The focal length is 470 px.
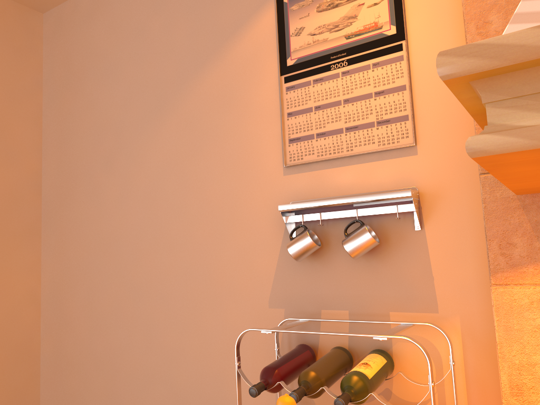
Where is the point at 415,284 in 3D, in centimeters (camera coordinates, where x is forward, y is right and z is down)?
(125, 39, 22)

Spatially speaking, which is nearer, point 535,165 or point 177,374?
point 535,165

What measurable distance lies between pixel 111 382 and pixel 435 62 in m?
1.66

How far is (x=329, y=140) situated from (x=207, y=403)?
3.22 ft

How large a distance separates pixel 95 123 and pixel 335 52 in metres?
1.15

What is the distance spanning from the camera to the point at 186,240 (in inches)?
67.3

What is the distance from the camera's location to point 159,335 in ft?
5.74

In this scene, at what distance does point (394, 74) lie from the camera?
1.32 m

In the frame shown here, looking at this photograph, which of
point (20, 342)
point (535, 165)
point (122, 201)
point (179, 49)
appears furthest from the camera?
point (20, 342)

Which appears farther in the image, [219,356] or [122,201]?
[122,201]

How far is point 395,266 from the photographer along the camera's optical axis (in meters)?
1.28

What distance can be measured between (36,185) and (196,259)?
104 cm

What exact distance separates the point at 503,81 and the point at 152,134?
150cm

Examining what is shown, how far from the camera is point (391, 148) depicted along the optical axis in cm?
130

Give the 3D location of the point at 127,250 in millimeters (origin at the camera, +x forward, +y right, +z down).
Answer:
(1880, -573, 194)

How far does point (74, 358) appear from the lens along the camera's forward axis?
2015mm

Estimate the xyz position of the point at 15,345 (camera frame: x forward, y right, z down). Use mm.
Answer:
(2059, -1122, 630)

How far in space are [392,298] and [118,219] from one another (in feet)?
3.82

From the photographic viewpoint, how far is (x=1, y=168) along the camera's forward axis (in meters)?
2.09

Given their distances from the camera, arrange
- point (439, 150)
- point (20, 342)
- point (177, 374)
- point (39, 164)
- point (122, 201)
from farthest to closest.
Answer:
point (39, 164) > point (20, 342) > point (122, 201) > point (177, 374) > point (439, 150)

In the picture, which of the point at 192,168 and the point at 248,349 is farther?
the point at 192,168

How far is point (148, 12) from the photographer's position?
6.27 feet

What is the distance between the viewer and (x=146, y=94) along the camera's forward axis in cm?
188
